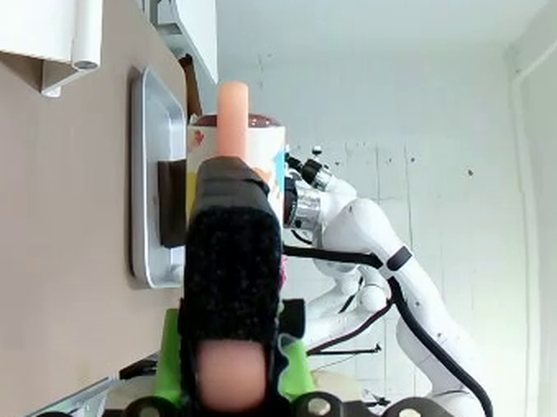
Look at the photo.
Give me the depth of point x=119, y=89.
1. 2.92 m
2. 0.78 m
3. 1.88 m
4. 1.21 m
2
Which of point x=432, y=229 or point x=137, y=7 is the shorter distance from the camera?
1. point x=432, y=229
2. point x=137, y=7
2
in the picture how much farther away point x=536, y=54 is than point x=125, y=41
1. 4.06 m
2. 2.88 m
2
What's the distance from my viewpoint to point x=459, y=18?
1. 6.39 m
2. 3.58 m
2
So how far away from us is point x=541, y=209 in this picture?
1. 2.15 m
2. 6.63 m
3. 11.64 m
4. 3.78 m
4
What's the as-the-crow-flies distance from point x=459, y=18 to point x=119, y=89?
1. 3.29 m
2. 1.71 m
1
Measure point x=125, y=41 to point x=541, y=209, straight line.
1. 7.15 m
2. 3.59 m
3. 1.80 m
2
